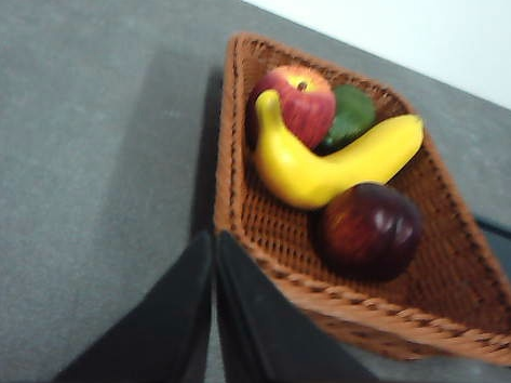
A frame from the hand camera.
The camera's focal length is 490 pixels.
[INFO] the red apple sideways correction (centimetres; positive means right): +6
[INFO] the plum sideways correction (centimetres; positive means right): +9
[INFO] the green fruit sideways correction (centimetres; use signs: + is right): +12
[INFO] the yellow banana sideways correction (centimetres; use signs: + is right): +8
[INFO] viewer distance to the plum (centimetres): 30
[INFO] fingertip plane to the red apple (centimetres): 25
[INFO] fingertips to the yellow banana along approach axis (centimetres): 21
